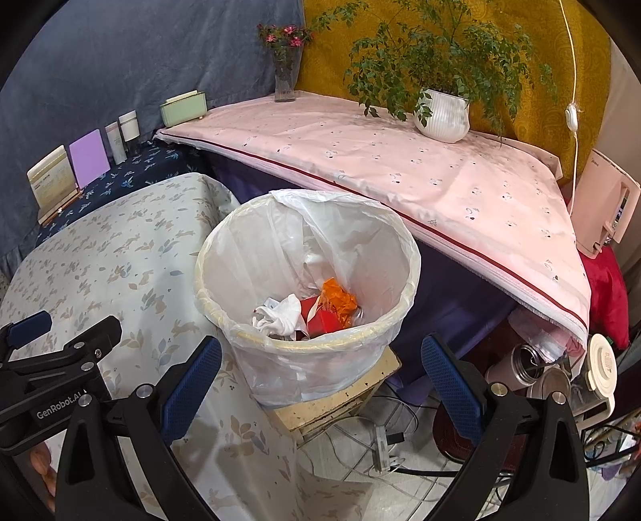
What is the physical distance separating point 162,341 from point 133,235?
22.5cm

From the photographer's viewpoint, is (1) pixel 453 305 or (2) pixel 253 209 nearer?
(2) pixel 253 209

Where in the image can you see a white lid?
(601, 361)

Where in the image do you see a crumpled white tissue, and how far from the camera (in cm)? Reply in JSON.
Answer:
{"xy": [281, 317], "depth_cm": 34.4}

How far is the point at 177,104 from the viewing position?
66.7 centimetres

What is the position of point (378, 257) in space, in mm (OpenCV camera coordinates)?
(79, -18, 343)

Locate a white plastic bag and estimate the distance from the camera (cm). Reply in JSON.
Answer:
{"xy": [240, 257], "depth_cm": 33.5}

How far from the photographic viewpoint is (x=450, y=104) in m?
0.45

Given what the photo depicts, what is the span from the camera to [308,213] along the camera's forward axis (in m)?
0.35

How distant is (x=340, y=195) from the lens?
1.085 ft

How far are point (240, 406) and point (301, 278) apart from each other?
290 mm

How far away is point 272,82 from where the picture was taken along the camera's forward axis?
3.288 feet

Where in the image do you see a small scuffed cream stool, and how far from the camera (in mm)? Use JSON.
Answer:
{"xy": [341, 401], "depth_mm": 380}

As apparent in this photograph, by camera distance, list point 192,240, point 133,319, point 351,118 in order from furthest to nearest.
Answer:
point 351,118
point 192,240
point 133,319

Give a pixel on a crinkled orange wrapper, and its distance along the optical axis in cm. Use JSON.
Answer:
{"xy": [339, 299], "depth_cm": 42.1}

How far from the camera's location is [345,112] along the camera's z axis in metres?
0.72

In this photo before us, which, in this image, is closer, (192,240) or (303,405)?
(192,240)

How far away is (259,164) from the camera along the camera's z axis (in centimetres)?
42.3

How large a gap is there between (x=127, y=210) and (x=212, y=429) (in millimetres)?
437

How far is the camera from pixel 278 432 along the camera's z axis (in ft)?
0.69

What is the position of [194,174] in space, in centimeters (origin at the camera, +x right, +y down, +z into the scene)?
(-27.7, -20.5, 45.9)

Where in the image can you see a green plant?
[448,59]

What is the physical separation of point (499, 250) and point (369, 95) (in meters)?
0.51
